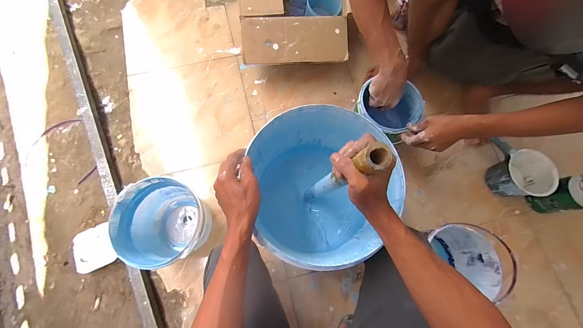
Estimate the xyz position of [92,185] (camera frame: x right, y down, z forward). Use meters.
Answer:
(-0.632, 0.070, 0.802)

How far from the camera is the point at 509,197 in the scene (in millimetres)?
811

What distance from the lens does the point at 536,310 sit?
2.425 ft

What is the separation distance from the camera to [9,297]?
2.338 ft

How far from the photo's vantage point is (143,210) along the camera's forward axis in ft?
2.29

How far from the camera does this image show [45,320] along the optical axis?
69.9 centimetres

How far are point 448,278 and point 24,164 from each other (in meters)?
1.20

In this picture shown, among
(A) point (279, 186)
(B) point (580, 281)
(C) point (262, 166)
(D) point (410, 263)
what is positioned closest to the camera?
(D) point (410, 263)

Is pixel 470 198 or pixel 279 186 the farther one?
pixel 470 198

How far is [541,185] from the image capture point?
76.7cm

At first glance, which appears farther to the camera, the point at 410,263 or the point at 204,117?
the point at 204,117

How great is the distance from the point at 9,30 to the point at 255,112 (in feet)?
3.36

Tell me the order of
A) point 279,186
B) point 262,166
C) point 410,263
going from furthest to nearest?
1. point 279,186
2. point 262,166
3. point 410,263

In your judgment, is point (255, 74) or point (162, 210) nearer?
point (162, 210)

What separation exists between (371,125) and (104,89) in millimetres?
944

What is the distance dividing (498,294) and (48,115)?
55.52 inches

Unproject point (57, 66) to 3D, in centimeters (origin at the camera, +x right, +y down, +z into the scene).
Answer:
(-84.2, -35.1, 90.8)

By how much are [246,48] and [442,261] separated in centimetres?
78.4

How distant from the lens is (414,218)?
0.79 meters

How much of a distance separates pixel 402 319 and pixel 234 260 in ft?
1.07

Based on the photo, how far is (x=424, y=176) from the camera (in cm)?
85.2

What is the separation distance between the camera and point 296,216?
67.4 cm

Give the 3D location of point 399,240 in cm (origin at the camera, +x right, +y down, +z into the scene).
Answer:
(15.2, 10.8, 35.5)
